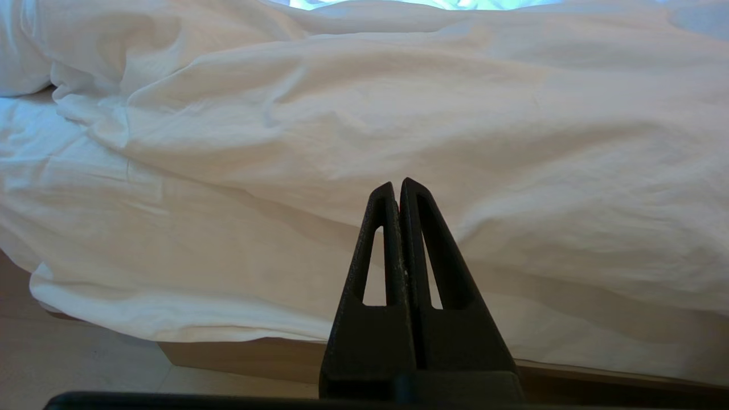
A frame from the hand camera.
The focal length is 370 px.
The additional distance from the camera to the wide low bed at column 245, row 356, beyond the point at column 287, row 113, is 370mm.
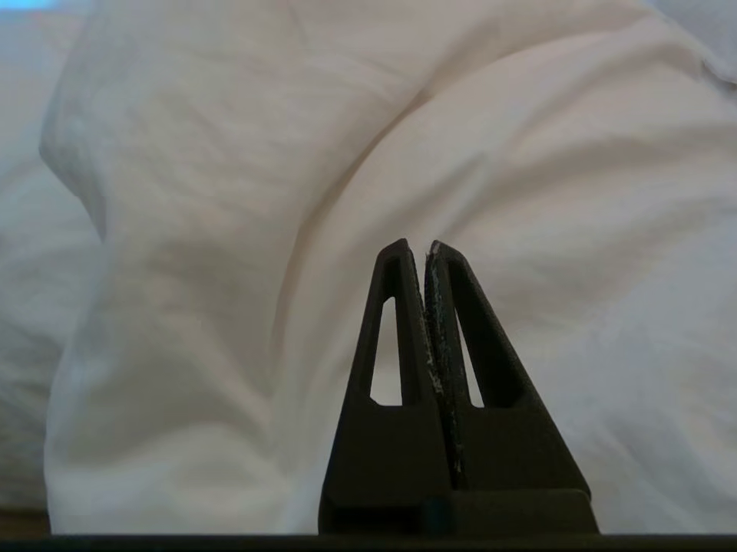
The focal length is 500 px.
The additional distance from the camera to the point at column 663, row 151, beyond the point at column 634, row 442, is 60mm.
